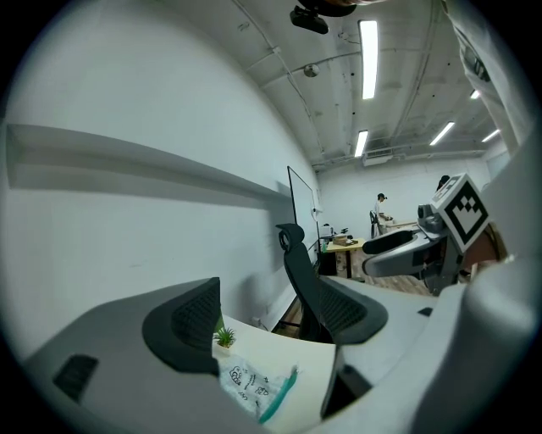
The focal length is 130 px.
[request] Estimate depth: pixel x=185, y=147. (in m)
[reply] 0.46 m.
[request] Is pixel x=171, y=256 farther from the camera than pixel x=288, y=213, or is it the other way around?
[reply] Pixel x=288, y=213.
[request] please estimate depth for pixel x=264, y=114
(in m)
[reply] 1.28 m.
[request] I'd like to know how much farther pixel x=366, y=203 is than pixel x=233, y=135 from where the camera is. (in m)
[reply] 2.91 m.
